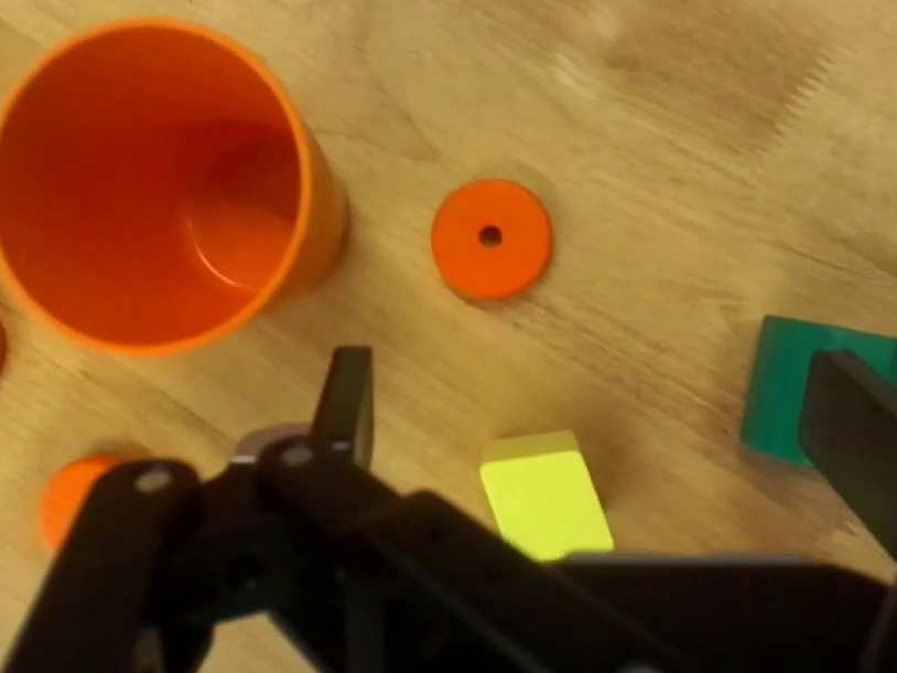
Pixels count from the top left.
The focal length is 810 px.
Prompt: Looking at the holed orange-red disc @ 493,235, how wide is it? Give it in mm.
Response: 36

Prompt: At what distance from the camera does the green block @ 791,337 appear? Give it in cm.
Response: 22.7

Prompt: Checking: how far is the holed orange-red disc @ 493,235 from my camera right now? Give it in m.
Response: 0.250

